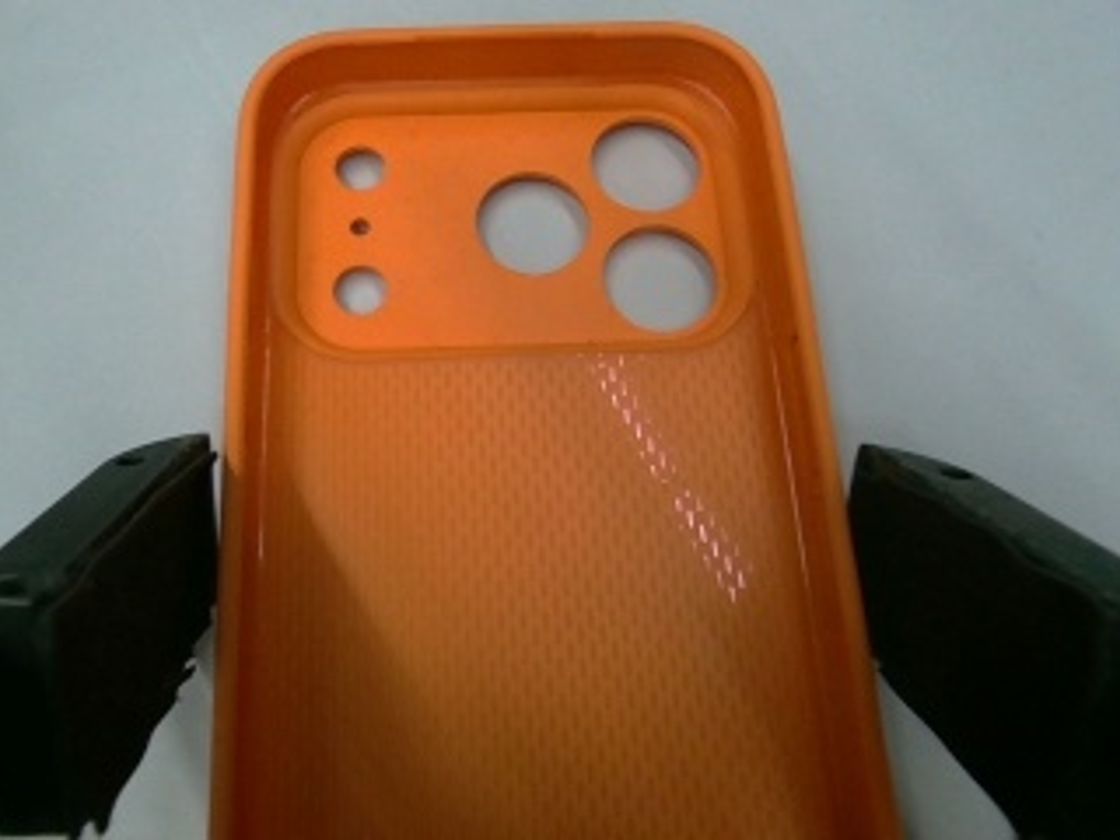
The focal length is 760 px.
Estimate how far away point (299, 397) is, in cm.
9.4
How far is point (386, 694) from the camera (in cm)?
8.5
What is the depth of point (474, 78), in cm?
10.2
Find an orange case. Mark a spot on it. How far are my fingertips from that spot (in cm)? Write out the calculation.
Where the fingertips would meet: pixel (511, 464), depth: about 11.2 cm
Orange case: pixel (523, 435), depth: about 9.3 cm
Ahead = object depth - fingertip depth = 9.3 - 11.2 = -1.9 cm
Right of the fingertips: about 0.0 cm
Down from the fingertips: about -0.5 cm
Straight-line distance = sqrt(ahead^2 + right^2 + down^2) = sqrt((-1.9)^2 + 0.0^2 + (-0.5)^2) = 2.0 cm
